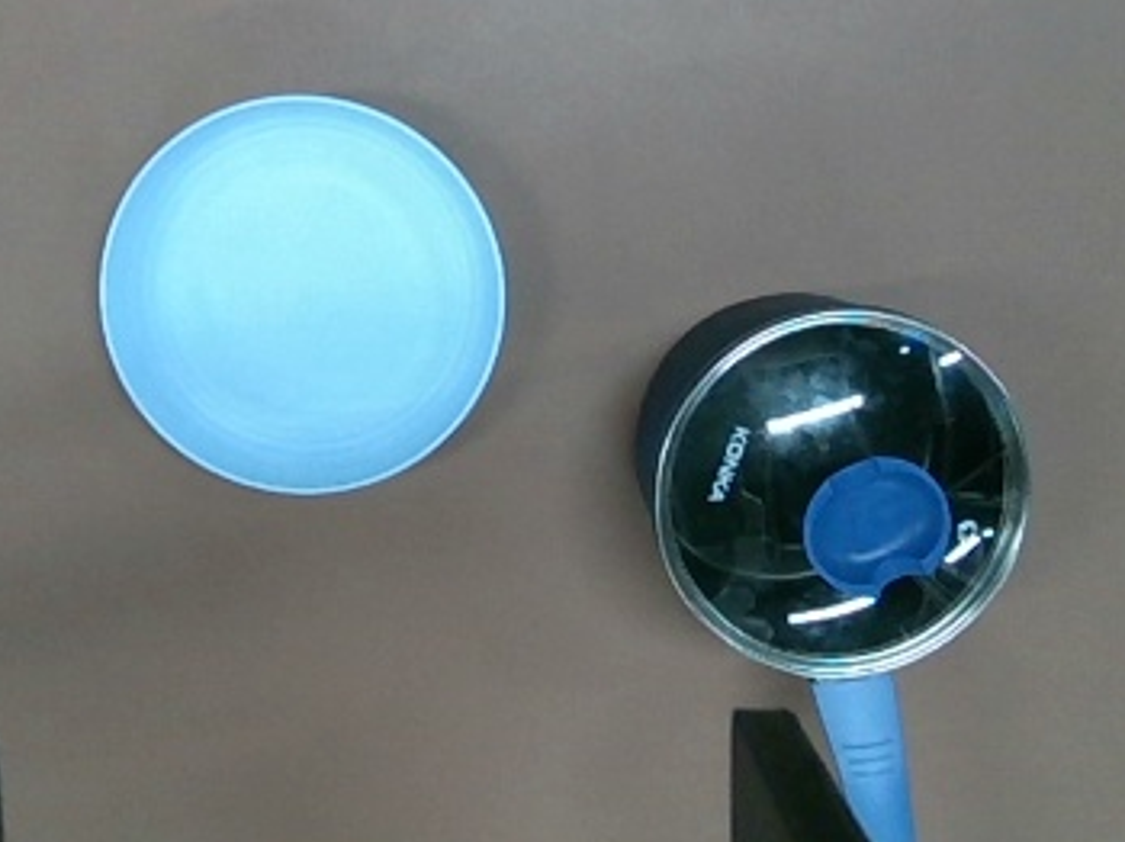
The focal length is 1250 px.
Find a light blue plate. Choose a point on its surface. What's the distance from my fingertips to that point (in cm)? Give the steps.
Where the fingertips would meet: at (366, 737), depth: about 16.4 cm
Light blue plate: at (300, 277), depth: about 62.4 cm
Forward = object depth - fingertip depth = 62.4 - 16.4 = 46.0 cm
Right of the fingertips: about -6.3 cm
Down from the fingertips: about -6.3 cm
Total distance = sqrt(forward^2 + right^2 + down^2) = sqrt(46.0^2 + (-6.3)^2 + (-6.3)^2) = 46.9 cm
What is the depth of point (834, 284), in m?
0.633
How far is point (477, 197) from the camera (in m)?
0.602
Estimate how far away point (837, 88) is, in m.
0.621
